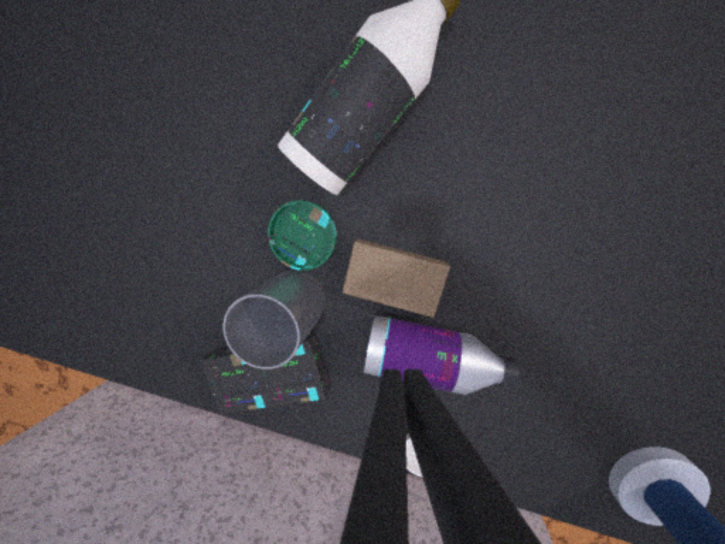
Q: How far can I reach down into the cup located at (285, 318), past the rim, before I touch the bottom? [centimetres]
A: 9.2 centimeters
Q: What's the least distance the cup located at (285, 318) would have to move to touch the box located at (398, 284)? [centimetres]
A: 2.7 centimeters
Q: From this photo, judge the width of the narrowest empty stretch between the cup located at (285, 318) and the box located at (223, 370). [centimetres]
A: 0.7 centimeters
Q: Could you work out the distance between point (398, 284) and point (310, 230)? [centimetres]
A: 11.3 centimeters
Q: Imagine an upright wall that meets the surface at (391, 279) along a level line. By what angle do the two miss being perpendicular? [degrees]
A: 0°
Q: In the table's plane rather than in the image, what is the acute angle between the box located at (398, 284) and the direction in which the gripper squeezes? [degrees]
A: 15°
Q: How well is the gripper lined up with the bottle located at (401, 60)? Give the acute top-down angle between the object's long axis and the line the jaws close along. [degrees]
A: 47°
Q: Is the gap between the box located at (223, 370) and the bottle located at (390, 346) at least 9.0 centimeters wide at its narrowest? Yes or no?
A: No
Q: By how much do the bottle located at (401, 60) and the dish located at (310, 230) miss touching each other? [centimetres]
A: 2.4 centimeters
